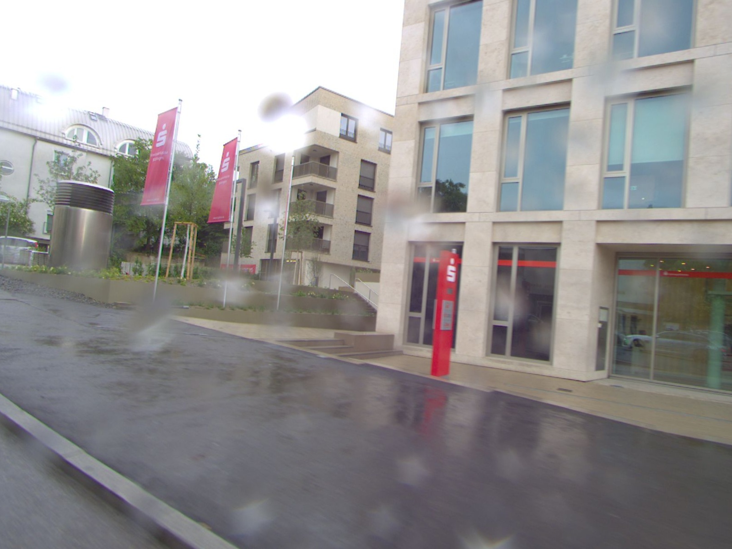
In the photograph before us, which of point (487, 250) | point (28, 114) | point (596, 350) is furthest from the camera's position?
point (28, 114)

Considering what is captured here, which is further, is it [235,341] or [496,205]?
[496,205]

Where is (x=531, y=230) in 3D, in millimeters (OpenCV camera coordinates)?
(4598, -1179, 12273)

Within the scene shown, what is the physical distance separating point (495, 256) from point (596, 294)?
291 cm

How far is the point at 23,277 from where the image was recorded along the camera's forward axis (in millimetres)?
16134

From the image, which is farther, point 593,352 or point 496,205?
point 496,205

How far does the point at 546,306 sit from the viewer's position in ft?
39.6

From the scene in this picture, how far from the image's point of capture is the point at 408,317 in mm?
14339

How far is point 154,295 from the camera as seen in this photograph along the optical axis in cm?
1383

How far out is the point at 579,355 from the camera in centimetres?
1121

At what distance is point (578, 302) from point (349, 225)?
27177 mm

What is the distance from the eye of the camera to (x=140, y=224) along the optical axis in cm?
4380

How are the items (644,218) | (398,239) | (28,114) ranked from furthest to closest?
1. (28,114)
2. (398,239)
3. (644,218)

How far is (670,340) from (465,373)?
18.3ft

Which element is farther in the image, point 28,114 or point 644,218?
point 28,114

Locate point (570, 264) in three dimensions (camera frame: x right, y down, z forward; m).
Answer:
(5.39, -0.25, 11.54)

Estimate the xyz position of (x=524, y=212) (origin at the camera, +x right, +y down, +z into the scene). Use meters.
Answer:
(4.52, -1.71, 12.61)

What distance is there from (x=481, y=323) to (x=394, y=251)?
3626 mm

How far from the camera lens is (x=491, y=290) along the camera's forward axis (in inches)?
509

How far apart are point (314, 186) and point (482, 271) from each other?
86.9 feet

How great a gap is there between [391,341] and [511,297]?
3.88m

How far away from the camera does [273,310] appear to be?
17179 mm

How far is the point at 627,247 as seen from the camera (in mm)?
11521
